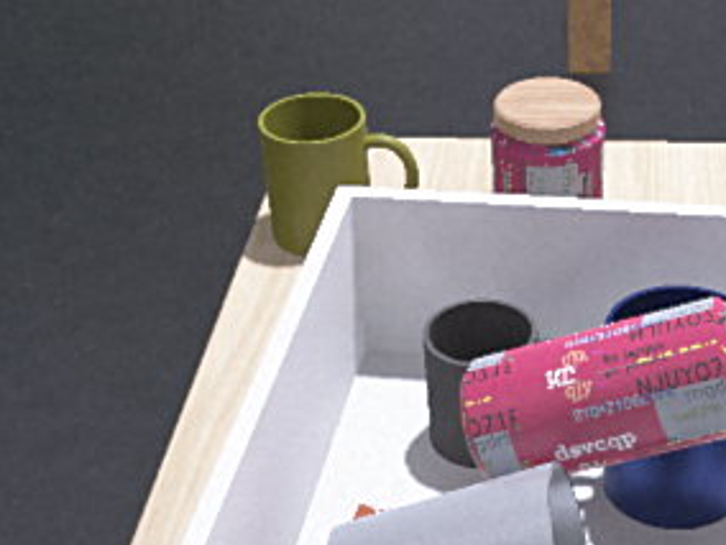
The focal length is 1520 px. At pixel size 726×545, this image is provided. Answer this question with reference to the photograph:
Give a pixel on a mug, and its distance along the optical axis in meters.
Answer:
[318,165], 1.047 meters

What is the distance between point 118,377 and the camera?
2.465 metres

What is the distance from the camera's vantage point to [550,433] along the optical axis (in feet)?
2.369

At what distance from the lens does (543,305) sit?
0.941 m

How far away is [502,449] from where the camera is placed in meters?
0.732

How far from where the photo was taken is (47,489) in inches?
88.87

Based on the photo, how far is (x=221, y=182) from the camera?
2.948 m
